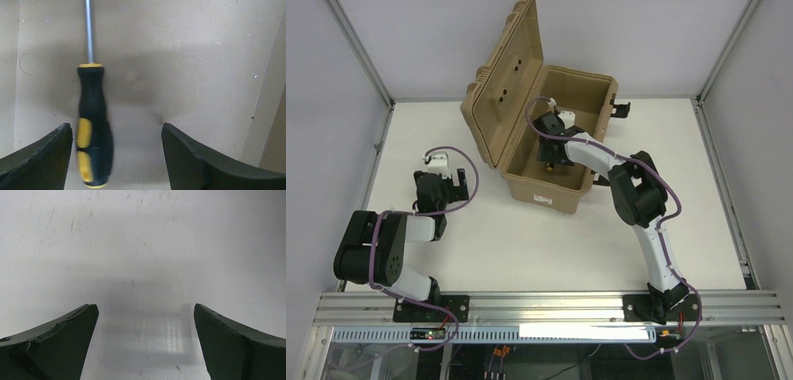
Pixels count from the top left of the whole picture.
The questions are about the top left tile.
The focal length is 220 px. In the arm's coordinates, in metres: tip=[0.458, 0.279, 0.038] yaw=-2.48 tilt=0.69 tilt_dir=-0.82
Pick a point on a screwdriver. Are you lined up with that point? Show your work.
Screwdriver: at (93, 124)
Where the gripper would land, going straight down: (119, 122)
Error right in the picture ≈ -0.017 m
Error up in the picture ≈ 0.002 m
Picture right, in the arm's axes = (cos(yaw), sin(yaw)) = (cos(-2.48), sin(-2.48)) = (-0.789, -0.614)
Picture up, in the arm's axes = (-sin(yaw), cos(yaw)) = (0.614, -0.789)
Move = error right · picture right + error up · picture up = -0.017 · (-0.789, -0.614) + 0.002 · (0.614, -0.789) = (0.015, 0.009) m
Target = tip + move = (0.458, 0.279) + (0.015, 0.009) = (0.473, 0.288) m
Distance to move = √(0.015² + 0.009²) = 0.017 m
Lined up (within 0.02 m)? 0.017 < 0.02, so yes
